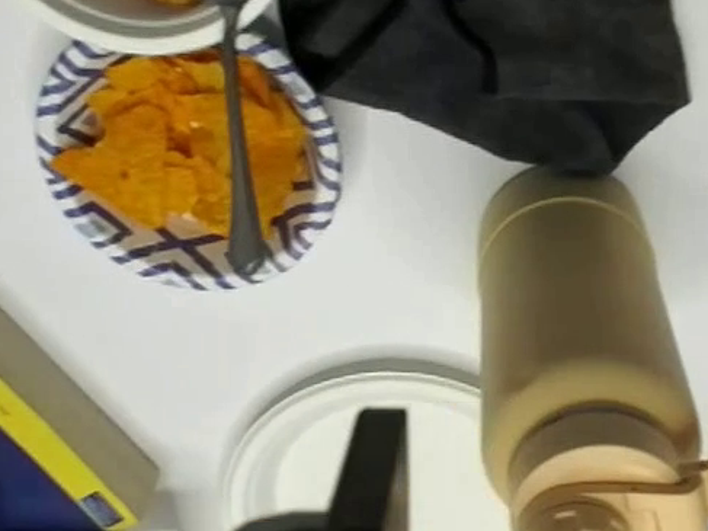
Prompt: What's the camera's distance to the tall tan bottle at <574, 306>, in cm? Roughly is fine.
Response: 45 cm

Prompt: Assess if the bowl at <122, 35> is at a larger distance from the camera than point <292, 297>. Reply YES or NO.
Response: NO

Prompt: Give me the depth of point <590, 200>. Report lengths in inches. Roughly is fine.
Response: 21 in

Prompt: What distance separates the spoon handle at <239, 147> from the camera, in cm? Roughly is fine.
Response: 49 cm

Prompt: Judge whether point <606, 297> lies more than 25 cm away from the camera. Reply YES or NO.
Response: YES

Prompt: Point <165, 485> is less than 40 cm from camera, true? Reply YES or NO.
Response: NO

